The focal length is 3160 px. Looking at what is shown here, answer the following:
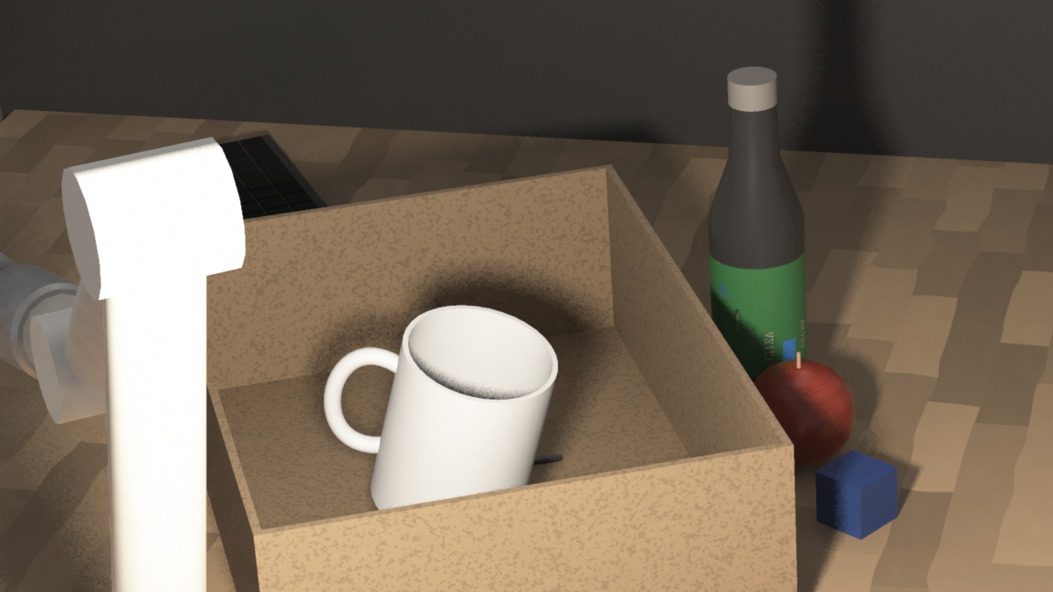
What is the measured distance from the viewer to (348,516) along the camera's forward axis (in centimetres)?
169.3

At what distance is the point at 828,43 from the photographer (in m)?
2.335

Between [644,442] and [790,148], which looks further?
[790,148]

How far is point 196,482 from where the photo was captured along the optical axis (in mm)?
1463

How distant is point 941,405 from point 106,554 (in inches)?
21.07

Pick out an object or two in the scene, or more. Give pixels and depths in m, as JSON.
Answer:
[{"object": "bottle", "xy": [757, 234], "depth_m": 1.933}]

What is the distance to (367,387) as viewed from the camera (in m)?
2.074

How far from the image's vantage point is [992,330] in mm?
2100

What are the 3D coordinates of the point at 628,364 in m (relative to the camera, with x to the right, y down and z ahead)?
(0.067, 0.045, 2.081)

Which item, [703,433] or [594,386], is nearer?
[703,433]

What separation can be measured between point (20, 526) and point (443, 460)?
332mm

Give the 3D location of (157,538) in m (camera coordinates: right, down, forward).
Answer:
(-0.172, 0.113, 1.474)

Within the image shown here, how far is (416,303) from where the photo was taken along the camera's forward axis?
2090 millimetres

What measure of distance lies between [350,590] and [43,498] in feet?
1.106

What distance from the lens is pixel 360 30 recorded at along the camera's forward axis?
2431 millimetres

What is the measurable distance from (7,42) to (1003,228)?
0.815 metres

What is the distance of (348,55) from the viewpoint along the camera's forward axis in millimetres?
2443

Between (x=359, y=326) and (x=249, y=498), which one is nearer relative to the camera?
(x=249, y=498)
